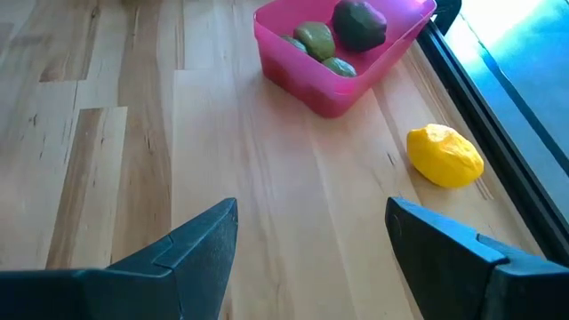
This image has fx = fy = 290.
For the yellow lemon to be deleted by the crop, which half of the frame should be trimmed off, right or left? right
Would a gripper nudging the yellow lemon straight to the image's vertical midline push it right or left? left
